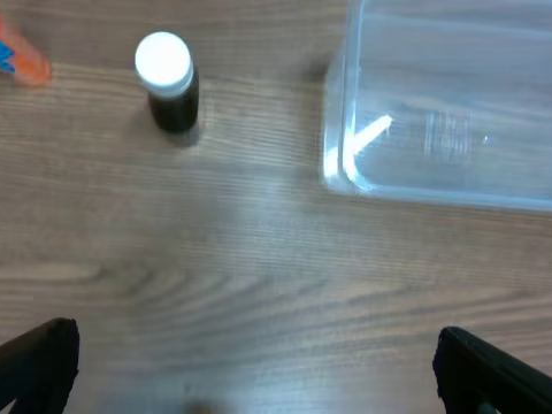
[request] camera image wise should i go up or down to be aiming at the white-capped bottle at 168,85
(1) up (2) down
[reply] (1) up
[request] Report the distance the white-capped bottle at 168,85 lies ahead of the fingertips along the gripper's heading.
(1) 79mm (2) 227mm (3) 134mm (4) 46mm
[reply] (3) 134mm
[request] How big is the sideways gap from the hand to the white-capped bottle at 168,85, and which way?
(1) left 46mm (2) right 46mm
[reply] (1) left 46mm
